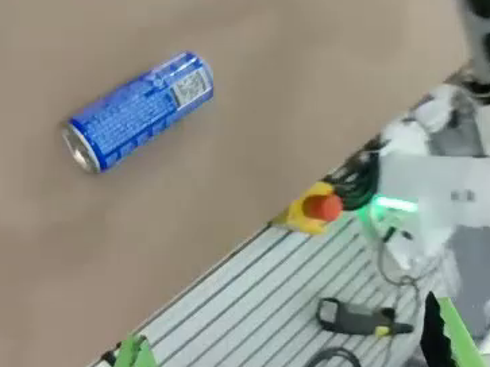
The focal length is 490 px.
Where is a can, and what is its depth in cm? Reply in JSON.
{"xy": [143, 105], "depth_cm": 38.5}
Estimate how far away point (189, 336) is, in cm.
63.9
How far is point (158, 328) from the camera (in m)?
0.61
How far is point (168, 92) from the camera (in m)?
0.40
